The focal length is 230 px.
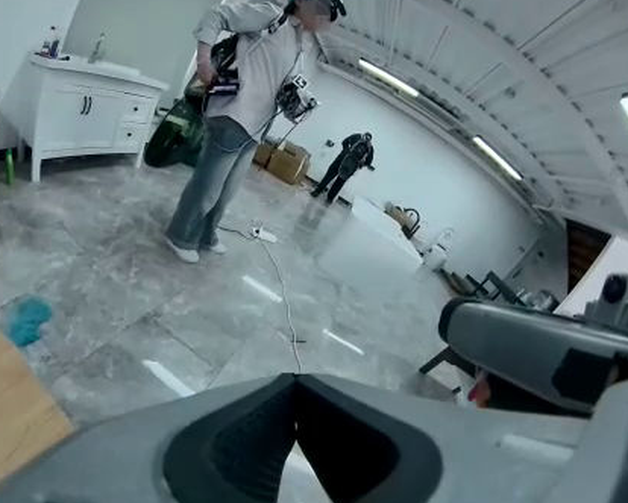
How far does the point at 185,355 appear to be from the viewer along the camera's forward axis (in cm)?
78.4

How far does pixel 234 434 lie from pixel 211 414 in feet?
0.034

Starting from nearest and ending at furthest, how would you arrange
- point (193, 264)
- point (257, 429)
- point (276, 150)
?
point (257, 429) → point (193, 264) → point (276, 150)

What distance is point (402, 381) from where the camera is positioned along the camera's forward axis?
1.371 metres

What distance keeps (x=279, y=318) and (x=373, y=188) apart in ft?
15.030

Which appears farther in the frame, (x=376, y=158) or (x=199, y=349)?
(x=376, y=158)

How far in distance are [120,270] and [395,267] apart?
1939mm

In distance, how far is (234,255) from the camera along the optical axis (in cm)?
149.9

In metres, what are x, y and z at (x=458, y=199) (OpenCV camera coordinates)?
(3.311, -1.198, 4.782)

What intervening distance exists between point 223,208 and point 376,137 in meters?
4.607

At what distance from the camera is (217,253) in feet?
4.642

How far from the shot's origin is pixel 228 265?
137.9 centimetres

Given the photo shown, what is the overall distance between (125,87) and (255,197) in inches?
67.56

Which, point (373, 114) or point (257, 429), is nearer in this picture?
point (257, 429)

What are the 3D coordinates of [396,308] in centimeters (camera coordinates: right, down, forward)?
(84.5, 57.2, 223.9)

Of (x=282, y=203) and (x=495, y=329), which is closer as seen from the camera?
(x=495, y=329)

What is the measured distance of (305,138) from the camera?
503.3cm

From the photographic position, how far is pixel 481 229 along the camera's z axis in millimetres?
4858

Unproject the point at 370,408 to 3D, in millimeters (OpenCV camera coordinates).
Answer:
(21, 55, 71)

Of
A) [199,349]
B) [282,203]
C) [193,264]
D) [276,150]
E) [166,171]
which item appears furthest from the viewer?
[276,150]

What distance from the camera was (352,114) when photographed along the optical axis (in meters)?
4.674

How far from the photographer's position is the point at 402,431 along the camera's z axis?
6.2 cm

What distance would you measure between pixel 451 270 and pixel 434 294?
7.756ft
